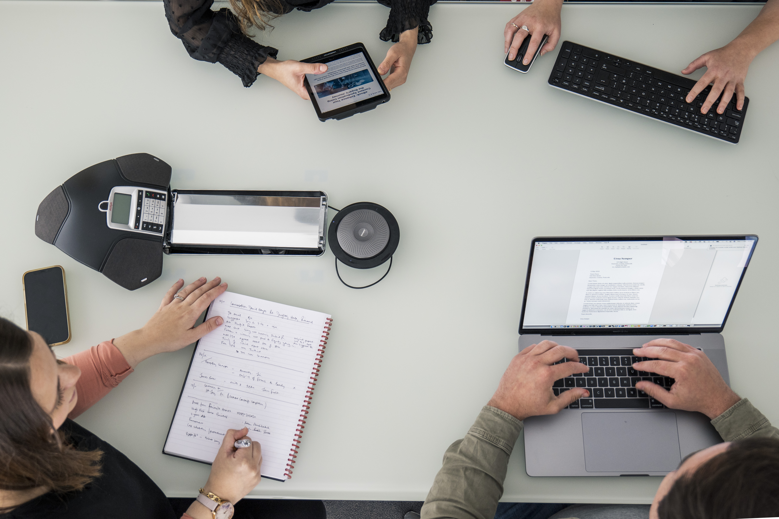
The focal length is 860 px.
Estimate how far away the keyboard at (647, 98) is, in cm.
168.2
